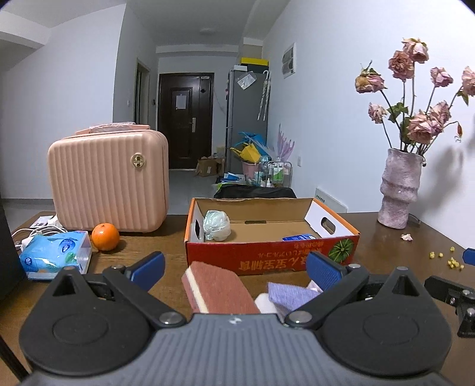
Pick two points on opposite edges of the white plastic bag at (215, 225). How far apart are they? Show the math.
Physical span ~ 5.8 cm
Opposite edges: (203, 225), (230, 225)
Span in the image = 230 - 203 = 27 px
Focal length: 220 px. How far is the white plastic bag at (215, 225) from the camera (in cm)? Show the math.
Depth = focal length * physical span / span in the image = 220 * 5.8 / 27 = 47.3 cm
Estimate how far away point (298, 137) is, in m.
1.904
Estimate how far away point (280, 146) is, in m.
2.429
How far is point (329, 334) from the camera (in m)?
0.049
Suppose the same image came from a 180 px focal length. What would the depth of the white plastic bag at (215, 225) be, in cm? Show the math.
Depth = focal length * physical span / span in the image = 180 * 5.8 / 27 = 38.7 cm
